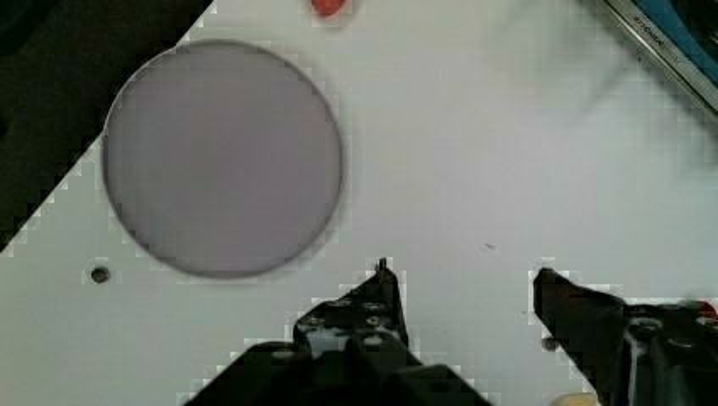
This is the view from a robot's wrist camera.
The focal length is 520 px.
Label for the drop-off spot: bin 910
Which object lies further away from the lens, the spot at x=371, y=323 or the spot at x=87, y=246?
the spot at x=87, y=246
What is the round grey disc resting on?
A white surface
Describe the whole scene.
A pale surface is seen from above, with a large flat grey disc towards the upper left and black gripper fingers reaching in from the bottom. A dark area fills the top left corner, and part of a blue object with a silvery edge shows at the top right. A small piece of something red is visible at the top edge.
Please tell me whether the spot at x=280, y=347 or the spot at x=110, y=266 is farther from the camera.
the spot at x=110, y=266
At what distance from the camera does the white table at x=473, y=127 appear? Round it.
about 0.54 m
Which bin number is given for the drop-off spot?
The drop-off spot is bin 910.
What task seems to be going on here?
Perhaps a robot tabletop handling task
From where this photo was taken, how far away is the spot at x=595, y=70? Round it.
about 0.54 m
